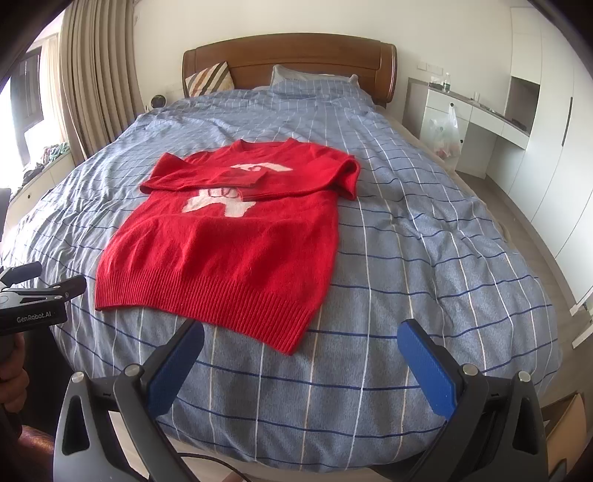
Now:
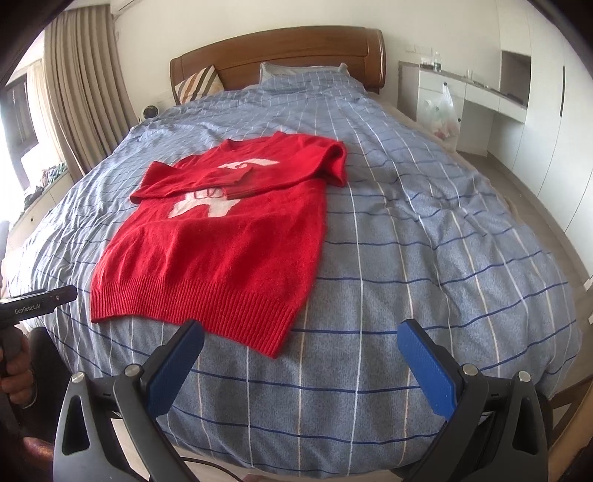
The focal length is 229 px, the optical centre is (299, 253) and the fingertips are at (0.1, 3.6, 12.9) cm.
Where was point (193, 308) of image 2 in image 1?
[211, 304]
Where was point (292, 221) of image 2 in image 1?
[309, 230]
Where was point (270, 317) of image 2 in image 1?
[288, 317]
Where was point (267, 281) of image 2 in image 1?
[286, 284]
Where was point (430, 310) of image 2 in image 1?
[428, 320]
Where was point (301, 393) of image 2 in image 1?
[310, 389]
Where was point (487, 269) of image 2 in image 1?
[479, 288]
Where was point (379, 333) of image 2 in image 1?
[383, 337]
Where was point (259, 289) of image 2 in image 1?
[278, 291]
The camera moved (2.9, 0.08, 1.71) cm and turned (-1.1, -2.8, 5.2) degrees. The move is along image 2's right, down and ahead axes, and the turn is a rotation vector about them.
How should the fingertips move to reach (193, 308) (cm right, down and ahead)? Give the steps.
Match in image 1: (211, 304)
Lens distortion: too large to triangulate
Depth by eye ≈ 19.7 cm
Right of the camera ≈ -10.2 cm
Down from the camera ≈ 5.2 cm
From the fingertips = (right, down, depth) − fingertips = (-10.2, 5.2, 19.7) − (0.1, 3.6, 12.9) = (-10.3, 1.6, 6.8) cm
Between the fingers? no
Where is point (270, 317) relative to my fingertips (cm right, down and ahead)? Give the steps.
Match in image 1: (288, 317)
Lens distortion: small
Without the rotation = (288, 317) rotated by (1.1, 2.8, -5.2) degrees = (305, 312)
Shift in x = 305 − 270 = 35 px
Pixels from centre = 305 − 299 = 6 px
Depth = (focal length × move right − pixels from centre × move ahead) ÷ shift = (229 × 2.9 − 6 × 1.71) ÷ 35 = (664.1 − 10.26) ÷ 35 = 653.84 ÷ 35 = 18.7 cm
Right of the camera = (x − centre x) × depth ÷ focal length = (270 − 299) × 18.7 ÷ 229 = -2.4 cm
Down from the camera = (y − centre y) × depth ÷ focal length = (317 − 253) × 18.7 ÷ 229 = 5.2 cm
From the fingertips = (right, down, depth) − fingertips = (-2.4, 5.2, 18.7) − (0.1, 3.6, 12.9) = (-2.5, 1.6, 5.8) cm
Between the fingers? no
